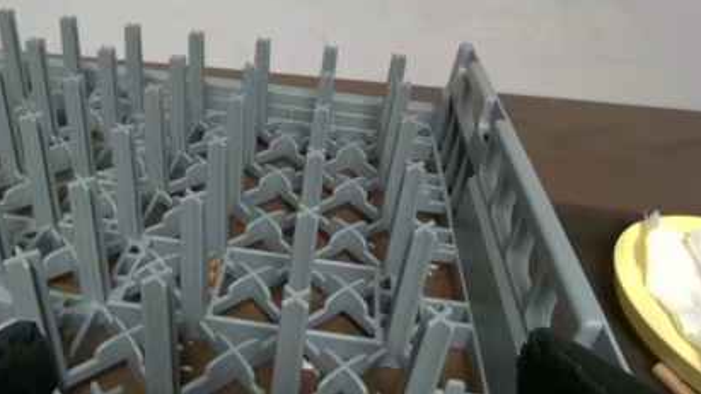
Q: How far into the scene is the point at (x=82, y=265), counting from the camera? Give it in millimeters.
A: Around 272 millimeters.
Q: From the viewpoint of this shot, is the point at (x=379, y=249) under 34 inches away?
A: Yes
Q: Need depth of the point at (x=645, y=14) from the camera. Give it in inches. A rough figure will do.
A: It's about 24 inches away.
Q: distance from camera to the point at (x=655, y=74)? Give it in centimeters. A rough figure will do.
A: Depth: 64 centimeters.
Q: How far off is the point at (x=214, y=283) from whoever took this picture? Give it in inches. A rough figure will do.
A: I'd say 12 inches.
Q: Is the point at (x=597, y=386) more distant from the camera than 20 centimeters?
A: No
